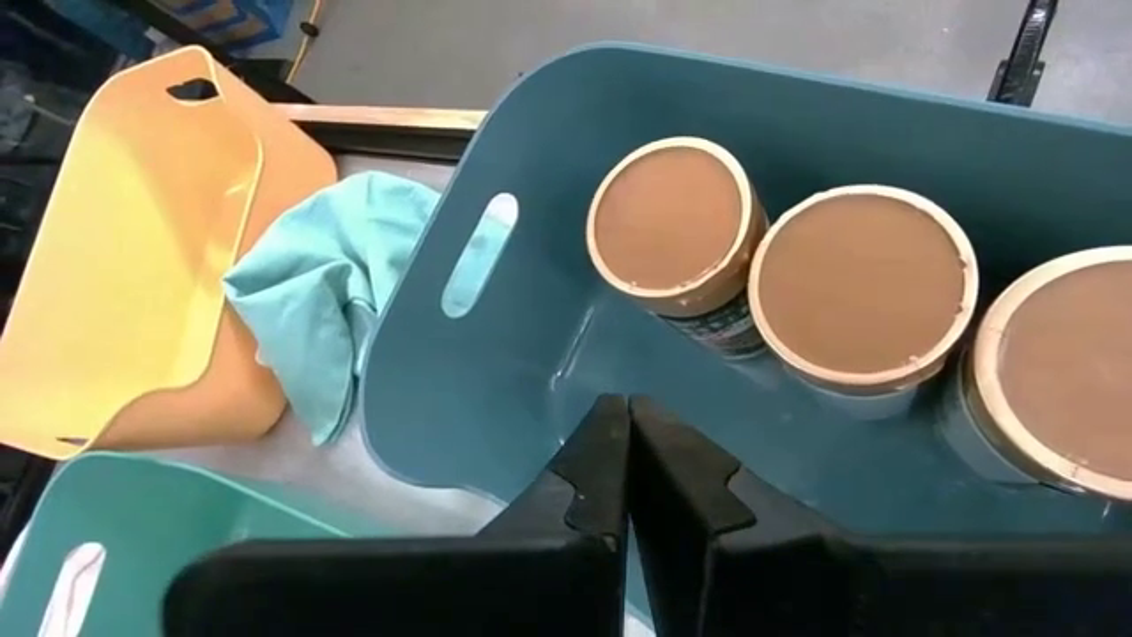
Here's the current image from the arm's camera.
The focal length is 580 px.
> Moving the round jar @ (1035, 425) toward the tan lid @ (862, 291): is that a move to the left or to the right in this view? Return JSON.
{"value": "left"}
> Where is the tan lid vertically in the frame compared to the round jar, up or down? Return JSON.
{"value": "up"}
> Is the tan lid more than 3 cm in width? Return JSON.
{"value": true}
